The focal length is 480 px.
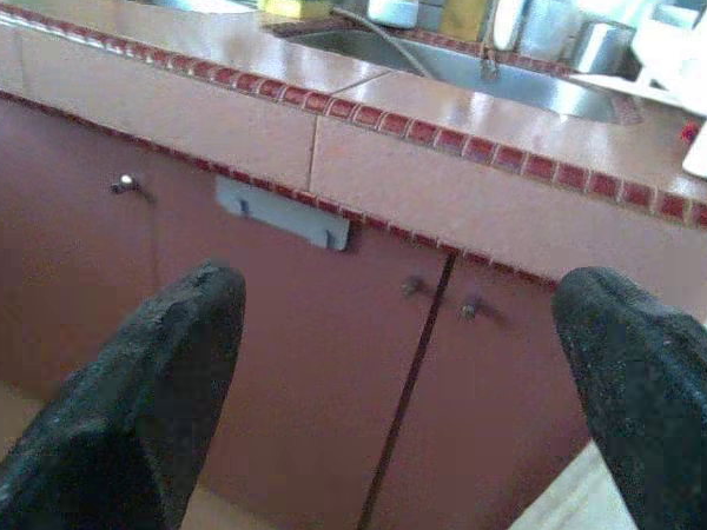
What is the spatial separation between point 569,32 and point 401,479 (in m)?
0.659

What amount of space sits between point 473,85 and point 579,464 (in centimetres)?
55.6

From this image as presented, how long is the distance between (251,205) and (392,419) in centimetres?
28.4

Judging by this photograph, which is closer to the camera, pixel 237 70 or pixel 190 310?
pixel 190 310

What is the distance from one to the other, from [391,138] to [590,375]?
0.244 m

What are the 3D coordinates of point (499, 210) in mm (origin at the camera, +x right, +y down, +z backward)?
(92, -35, -301)

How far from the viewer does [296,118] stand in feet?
1.082

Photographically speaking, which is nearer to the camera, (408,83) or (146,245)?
(408,83)

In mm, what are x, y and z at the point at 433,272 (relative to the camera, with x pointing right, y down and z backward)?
(69, 6, -414)

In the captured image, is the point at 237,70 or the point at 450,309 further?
the point at 450,309

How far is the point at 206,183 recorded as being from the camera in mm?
469

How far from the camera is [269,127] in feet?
1.122

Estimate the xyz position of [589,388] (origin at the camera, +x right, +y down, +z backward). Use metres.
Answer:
(0.043, 0.023, -0.087)

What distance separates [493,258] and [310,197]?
0.459 feet

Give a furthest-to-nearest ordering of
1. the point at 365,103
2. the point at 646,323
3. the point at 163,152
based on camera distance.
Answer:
1. the point at 163,152
2. the point at 365,103
3. the point at 646,323

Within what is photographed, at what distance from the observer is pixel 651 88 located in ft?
1.703

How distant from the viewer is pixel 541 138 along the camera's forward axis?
1.068ft

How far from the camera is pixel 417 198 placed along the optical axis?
32.0 centimetres

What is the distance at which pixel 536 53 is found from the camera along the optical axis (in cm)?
69.7

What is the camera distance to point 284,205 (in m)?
0.433

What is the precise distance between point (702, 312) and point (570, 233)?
3.52 inches

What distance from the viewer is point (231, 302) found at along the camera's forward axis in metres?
0.092

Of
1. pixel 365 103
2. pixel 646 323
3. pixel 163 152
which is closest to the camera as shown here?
pixel 646 323
